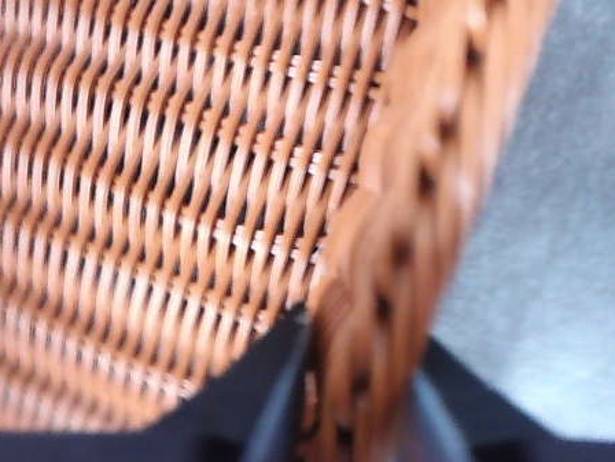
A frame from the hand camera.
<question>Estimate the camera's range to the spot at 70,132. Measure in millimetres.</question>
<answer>Its depth is about 172 mm.</answer>
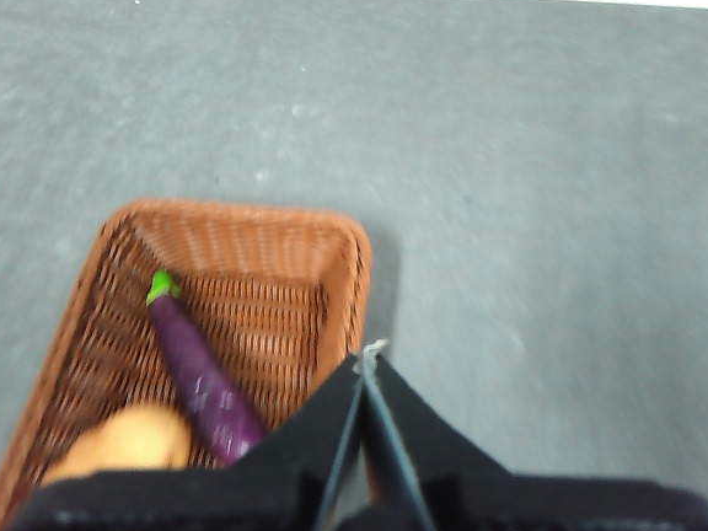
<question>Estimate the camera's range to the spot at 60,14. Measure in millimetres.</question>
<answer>Its depth is about 615 mm.</answer>
